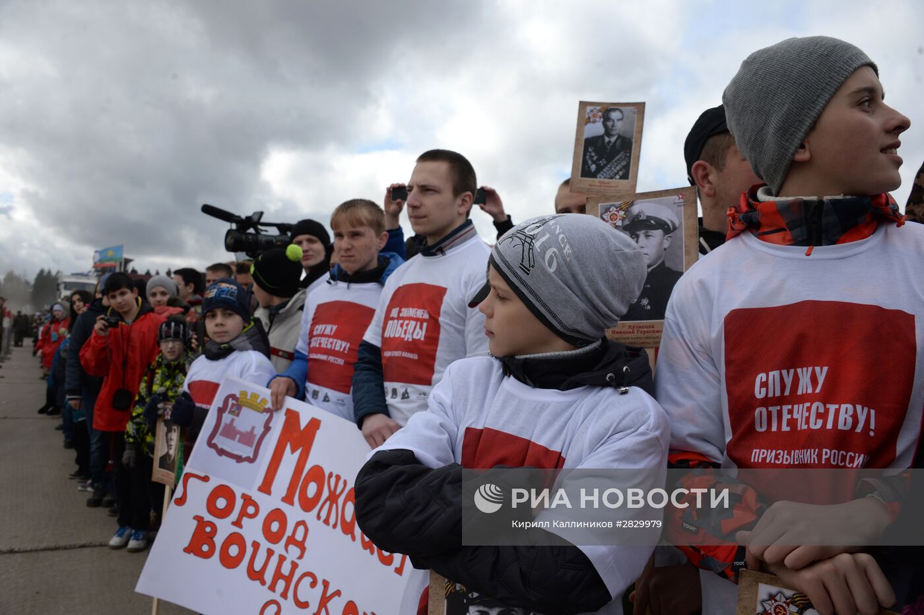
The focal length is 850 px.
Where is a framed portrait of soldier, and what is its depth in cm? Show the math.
Position in the image: (659, 252)
Opposite edges: (646, 346), (657, 191)
Span in pixels = √((657 − 646)² + (346 − 191)²) = 155 px
Actual span ≈ 29.9 cm
Distance from the camera = focal length × actual span / span in pixels = 850 × 29.9 / 155 = 164.0 cm
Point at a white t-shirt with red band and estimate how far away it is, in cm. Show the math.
Position in the image: (540, 439)
Opposite edges: (431, 398), (664, 467)
Span in pixels = √((664 − 431)² + (467 − 398)²) = 243 px
Actual span ≈ 36.5 cm
Distance from the camera = focal length × actual span / span in pixels = 850 × 36.5 / 243 = 127.7 cm
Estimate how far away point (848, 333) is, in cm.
114.1
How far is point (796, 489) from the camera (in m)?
1.14
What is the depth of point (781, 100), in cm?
123.3
